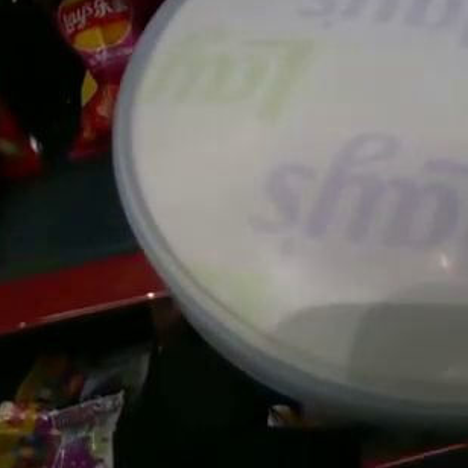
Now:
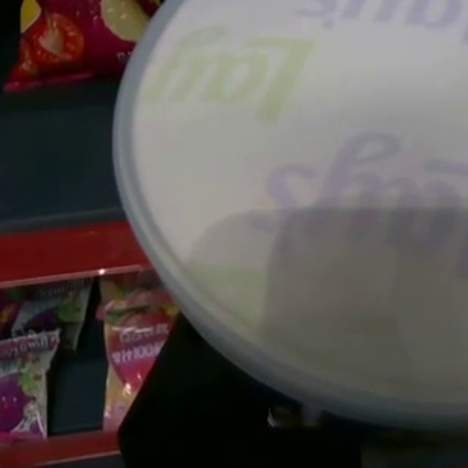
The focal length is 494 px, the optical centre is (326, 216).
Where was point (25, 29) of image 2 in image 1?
[85, 103]
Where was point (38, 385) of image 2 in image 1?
[105, 447]
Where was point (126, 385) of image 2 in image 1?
hidden
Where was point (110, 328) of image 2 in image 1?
hidden
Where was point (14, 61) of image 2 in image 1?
[76, 132]
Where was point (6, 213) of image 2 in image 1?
[73, 248]
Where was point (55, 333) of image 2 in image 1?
[119, 395]
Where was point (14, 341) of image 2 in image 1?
[81, 406]
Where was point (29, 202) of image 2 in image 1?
[92, 238]
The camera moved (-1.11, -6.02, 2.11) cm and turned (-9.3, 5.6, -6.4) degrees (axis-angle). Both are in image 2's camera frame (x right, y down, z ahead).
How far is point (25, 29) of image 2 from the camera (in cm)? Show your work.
In image 1: (85, 103)
Lens distortion: small
Without the rotation = (85, 103) rotated by (9.3, -5.6, 6.4) degrees = (26, -27)
Shift in y = -27 − 29 = -56 px
Pixels from centre = -27 − 216 = -243 px
Depth = (focal length × move down − pixels from centre × move ahead) ÷ shift = (494 × (-6.02) − (-243) × 2.11) ÷ (-56) = (-2973.88 − (-512.73)) ÷ (-56) = -2461.15 ÷ (-56) = 43.9 cm
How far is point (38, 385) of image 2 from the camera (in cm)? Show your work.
In image 1: (105, 447)
Lens distortion: small
Without the rotation = (105, 447) rotated by (9.3, -5.6, 6.4) degrees = (39, 337)
Shift in y = 337 − 385 = -48 px
Pixels from centre = 337 − 216 = 121 px
Depth = (focal length × move down − pixels from centre × move ahead) ÷ shift = (494 × (-6.02) − 121 × 2.11) ÷ (-48) = (-2973.88 − 255.31) ÷ (-48) = -3229.19 ÷ (-48) = 67.3 cm
